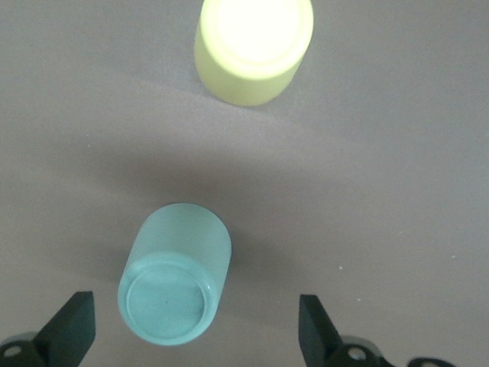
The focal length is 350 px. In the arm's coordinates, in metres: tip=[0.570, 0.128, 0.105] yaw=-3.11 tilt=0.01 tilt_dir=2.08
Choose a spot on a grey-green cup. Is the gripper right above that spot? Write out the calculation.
Grey-green cup: at (176, 287)
Going straight down, the gripper lands at: (202, 278)
Error right in the picture ≈ -0.014 m
Error up in the picture ≈ -0.005 m
Picture right, in the arm's axes = (cos(yaw), sin(yaw)) = (cos(-3.11), sin(-3.11)) = (-1.000, -0.032)
Picture up, in the arm's axes = (-sin(yaw), cos(yaw)) = (0.032, -1.000)
Move = error right * picture right + error up * picture up = -0.014 * (-1.000, -0.032) + (-0.005) * (0.032, -1.000) = (0.014, 0.005) m
Goal = tip + move = (0.570, 0.128) + (0.014, 0.005) = (0.584, 0.133) m
Distance to move = sqrt(0.014^2 + 0.005^2) = 0.015 m
Lined up (within 0.02 m)? 0.015 < 0.02, so yes
